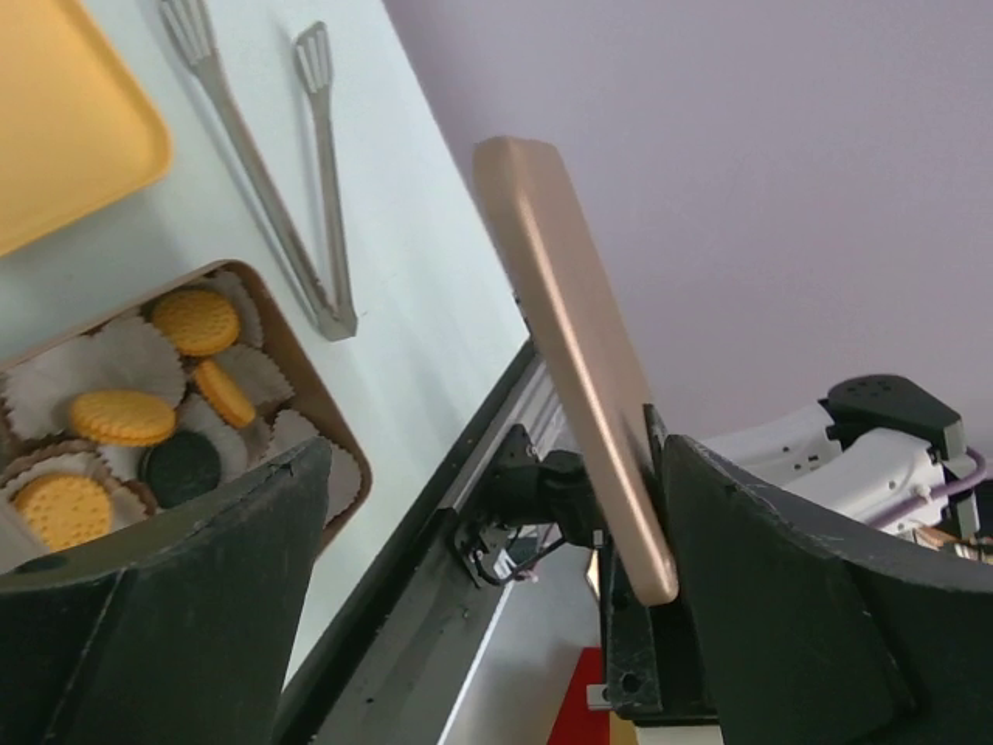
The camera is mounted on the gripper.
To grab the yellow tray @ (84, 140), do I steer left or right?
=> The answer is left.
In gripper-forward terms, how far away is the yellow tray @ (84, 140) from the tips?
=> Something like 25.0cm.
